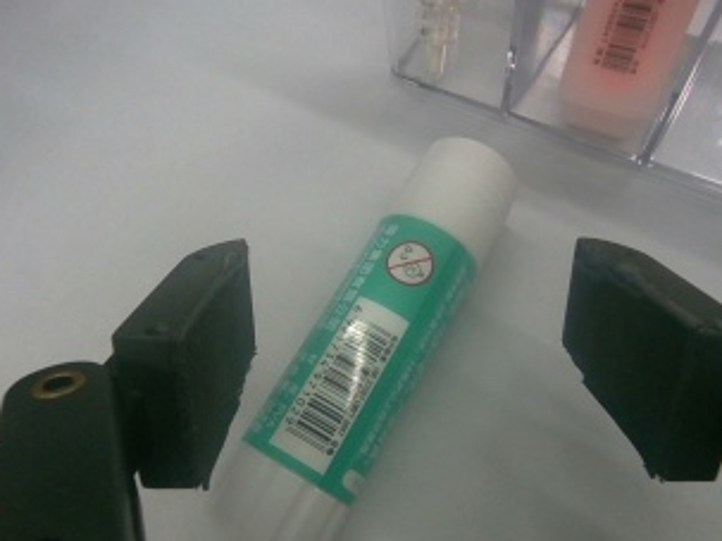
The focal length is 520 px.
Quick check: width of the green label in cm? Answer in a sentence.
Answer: In reality, the green label is 2.2 centimeters wide.
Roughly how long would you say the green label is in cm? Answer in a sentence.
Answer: Taking its longest dimension, the green label measures about 5.5 centimeters.
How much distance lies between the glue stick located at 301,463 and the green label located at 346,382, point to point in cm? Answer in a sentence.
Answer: The green label located at 346,382 lies at a distance from the glue stick located at 301,463 of about 1.6 centimeters.
